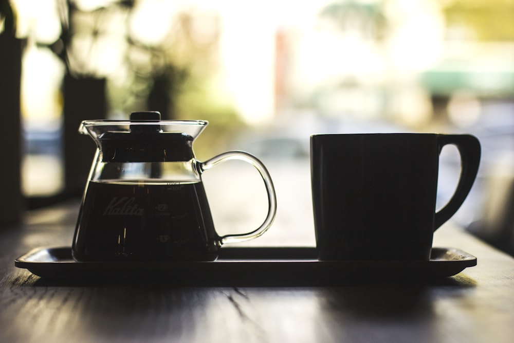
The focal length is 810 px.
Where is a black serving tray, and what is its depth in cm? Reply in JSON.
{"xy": [245, 268], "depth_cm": 58.1}
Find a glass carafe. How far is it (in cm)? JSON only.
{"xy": [152, 194], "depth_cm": 57.5}
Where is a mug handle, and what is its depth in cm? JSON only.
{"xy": [465, 176], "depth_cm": 61.2}
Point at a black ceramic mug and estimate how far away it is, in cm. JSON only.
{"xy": [383, 193], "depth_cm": 58.2}
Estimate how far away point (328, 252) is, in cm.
59.3
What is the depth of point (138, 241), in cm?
56.9
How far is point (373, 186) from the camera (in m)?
0.583
